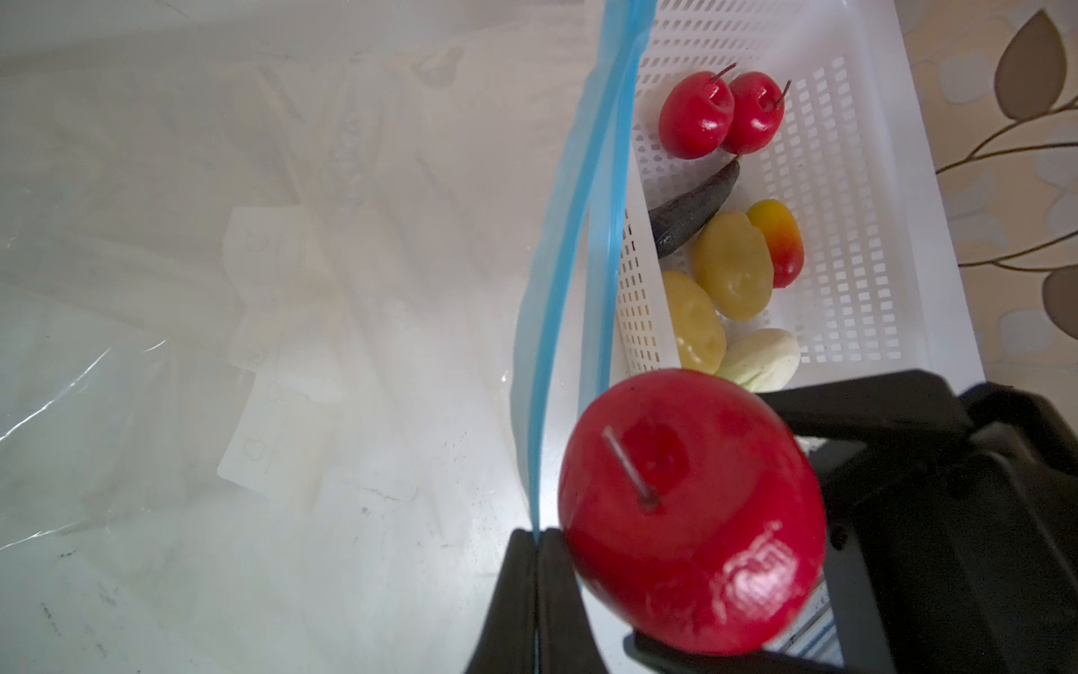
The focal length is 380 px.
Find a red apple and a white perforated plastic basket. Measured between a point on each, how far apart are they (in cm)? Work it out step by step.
Red apple: pixel (690, 501), depth ≈ 7.7 cm
White perforated plastic basket: pixel (873, 305), depth ≈ 33.3 cm
Difference in the image plane ≈ 27.3 cm
Depth difference = 33.3 − 7.7 = 25.6 cm
Distance = √(difference in the image plane² + depth difference²) = √(27.3² + 25.6²) = 37.4 cm
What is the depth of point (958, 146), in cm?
53.8
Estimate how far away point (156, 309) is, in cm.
22.9
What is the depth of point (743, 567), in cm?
7.1
